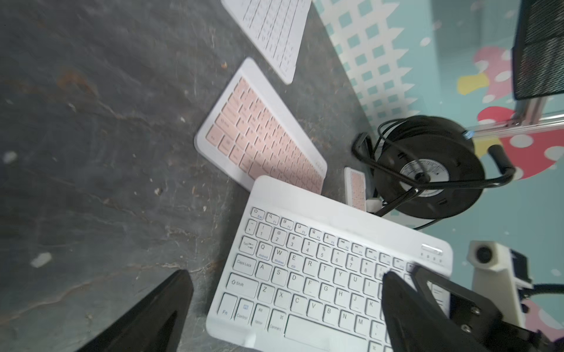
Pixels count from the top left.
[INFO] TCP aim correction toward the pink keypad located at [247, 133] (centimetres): left 4.7 / up 1.3
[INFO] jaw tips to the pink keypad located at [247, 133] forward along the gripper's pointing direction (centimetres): 18.5
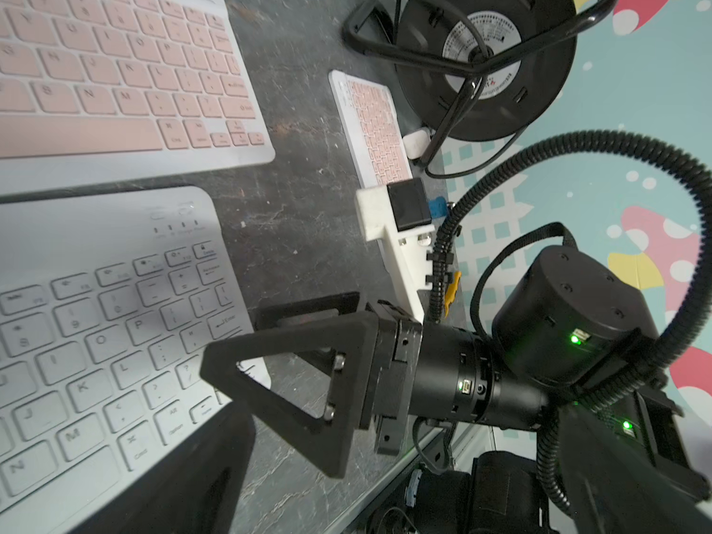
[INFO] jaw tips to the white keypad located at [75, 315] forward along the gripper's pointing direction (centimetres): 6.4
